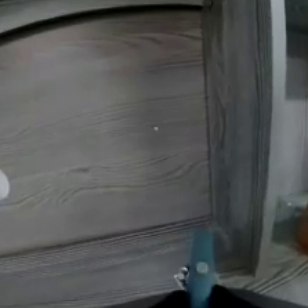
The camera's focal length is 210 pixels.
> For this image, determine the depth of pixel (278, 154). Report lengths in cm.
That's 13.6 cm.
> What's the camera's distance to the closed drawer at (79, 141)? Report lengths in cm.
That's 25.5 cm.
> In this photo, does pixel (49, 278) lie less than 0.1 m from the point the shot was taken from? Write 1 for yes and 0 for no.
0
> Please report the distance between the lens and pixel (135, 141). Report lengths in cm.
Around 26.1 cm.
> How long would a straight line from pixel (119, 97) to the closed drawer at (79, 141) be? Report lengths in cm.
I'd say 7.1 cm.
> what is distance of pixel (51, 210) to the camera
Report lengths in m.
0.272 m from the camera.
